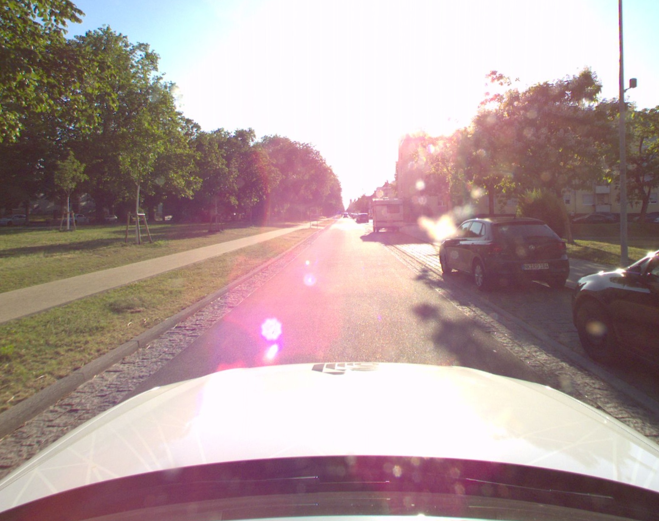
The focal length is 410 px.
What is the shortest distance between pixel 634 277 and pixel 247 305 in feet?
17.7

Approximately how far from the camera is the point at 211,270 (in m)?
11.3

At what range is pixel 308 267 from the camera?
1239 cm

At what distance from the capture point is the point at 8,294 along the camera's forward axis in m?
7.37

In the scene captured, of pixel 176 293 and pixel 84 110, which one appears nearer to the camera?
pixel 176 293

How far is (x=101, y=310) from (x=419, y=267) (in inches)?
322

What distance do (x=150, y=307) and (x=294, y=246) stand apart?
13.7 m

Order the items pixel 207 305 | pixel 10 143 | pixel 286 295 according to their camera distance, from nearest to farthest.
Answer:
pixel 207 305 → pixel 286 295 → pixel 10 143

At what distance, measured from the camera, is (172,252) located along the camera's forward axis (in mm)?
15676

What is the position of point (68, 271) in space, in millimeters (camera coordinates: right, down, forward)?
(-6260, 230, 10184)

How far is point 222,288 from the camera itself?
8.67m

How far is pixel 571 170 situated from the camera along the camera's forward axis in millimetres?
12642

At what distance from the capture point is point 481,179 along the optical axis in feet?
58.2

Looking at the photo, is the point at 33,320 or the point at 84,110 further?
the point at 84,110

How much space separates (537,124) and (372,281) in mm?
9384

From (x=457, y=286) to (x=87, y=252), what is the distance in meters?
12.4

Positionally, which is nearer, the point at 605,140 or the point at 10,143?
the point at 10,143

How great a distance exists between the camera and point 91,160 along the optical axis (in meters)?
40.8

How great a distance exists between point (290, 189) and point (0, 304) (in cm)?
4987

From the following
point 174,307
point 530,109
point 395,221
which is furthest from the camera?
point 395,221

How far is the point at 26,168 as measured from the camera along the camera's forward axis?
37.4 meters

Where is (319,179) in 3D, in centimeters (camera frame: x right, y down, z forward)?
(-154, -1273, 6409)

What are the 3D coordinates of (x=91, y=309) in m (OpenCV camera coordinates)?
(-3.65, 0.71, 6.57)
